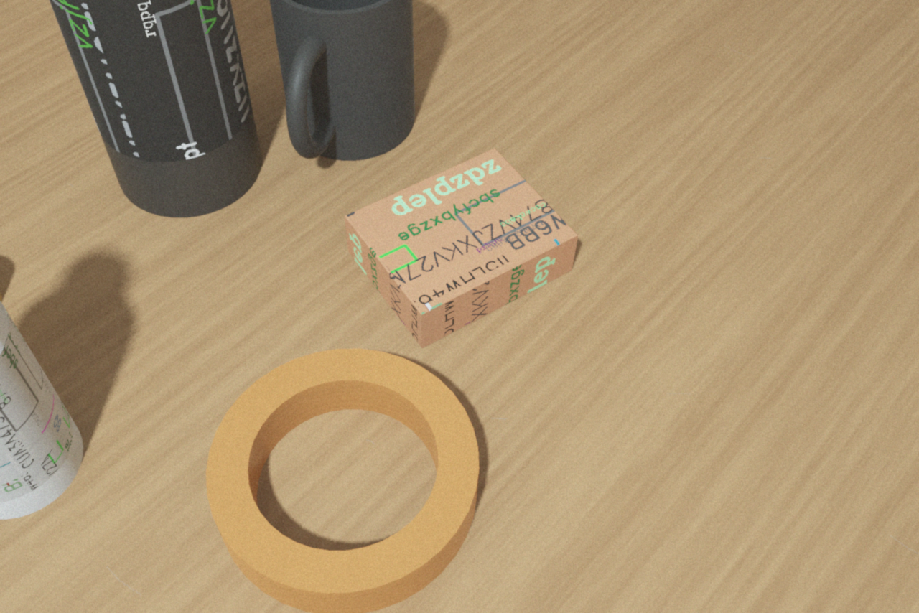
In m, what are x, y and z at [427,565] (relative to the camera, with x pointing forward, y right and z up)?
(0.360, -0.012, -0.098)

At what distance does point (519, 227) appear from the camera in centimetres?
45.2

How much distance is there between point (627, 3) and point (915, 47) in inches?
6.99

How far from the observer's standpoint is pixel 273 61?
56.5 cm

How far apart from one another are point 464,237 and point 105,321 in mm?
174

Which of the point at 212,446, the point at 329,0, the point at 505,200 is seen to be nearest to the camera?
the point at 212,446

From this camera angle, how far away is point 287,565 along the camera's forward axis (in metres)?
0.35

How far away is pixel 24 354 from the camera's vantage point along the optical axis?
35.0cm

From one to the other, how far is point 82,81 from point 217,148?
6.7 cm

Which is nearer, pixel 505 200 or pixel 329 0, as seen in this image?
pixel 505 200

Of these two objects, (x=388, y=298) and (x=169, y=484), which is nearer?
(x=169, y=484)

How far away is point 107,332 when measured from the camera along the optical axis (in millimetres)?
445

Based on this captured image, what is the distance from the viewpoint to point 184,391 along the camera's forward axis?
427 mm

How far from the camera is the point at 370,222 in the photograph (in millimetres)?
452

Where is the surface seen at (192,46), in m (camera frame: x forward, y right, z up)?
(0.415, -0.117, 0.114)

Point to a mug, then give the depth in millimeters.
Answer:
(346, 75), 470 millimeters

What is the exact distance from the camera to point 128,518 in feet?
1.28

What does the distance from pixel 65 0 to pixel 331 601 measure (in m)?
0.27
